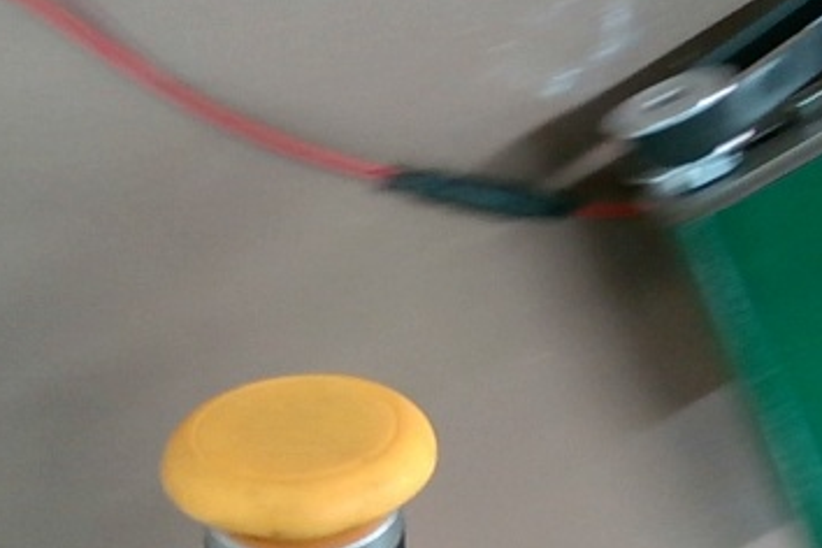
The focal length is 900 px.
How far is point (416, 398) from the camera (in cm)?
29.8
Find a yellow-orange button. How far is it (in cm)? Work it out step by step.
Pixel: (293, 458)
Edge pixels: (163, 458), (435, 458)
Size in the image = 435 - 163 = 272 px
True size: about 3.9 cm
Depth = focal length * true size / size in the image = 900 * 3.9 / 272 = 12.9 cm
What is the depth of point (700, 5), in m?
0.270
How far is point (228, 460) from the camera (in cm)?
12.5
